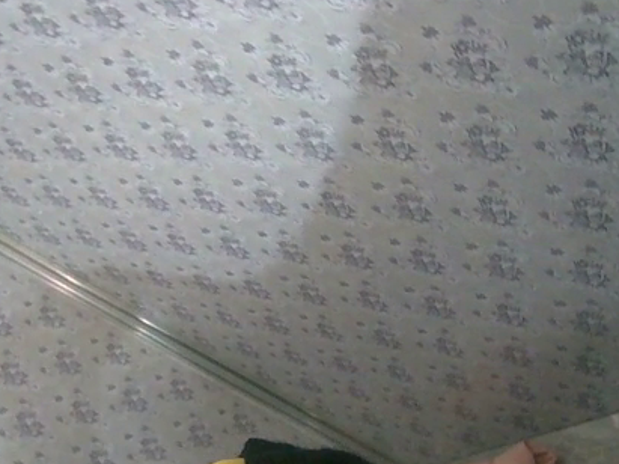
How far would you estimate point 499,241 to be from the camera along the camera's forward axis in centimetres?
66.8

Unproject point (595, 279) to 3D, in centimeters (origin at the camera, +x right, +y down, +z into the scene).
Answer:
(30.8, 5.3, 66.6)

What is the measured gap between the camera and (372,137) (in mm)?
616

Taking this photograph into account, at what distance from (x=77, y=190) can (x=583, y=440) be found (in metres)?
0.798

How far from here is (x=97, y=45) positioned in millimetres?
630

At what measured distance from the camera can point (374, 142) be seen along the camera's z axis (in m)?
0.621

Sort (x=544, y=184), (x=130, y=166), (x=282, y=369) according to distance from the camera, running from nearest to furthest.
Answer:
(x=544, y=184), (x=130, y=166), (x=282, y=369)

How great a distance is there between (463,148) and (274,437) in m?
0.670

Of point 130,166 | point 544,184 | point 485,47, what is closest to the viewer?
point 485,47

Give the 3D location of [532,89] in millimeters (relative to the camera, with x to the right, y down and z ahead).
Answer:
(191, -122, 534)

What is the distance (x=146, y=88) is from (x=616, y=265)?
53.9cm

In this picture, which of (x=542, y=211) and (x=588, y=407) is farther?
(x=588, y=407)

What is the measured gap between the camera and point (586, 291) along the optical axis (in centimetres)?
68.2

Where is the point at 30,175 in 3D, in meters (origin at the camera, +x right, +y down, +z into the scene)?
(-0.407, -0.083, 0.826)

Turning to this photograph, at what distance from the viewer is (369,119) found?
602 millimetres

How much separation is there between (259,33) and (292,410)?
2.434 ft

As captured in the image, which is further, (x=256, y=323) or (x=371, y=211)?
(x=256, y=323)

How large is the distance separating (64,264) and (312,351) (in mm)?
454

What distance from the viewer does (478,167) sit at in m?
0.607

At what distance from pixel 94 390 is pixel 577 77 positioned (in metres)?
0.819

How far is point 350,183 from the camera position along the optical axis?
668 mm

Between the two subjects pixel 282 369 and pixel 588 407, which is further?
pixel 282 369

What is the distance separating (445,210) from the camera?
0.657 meters
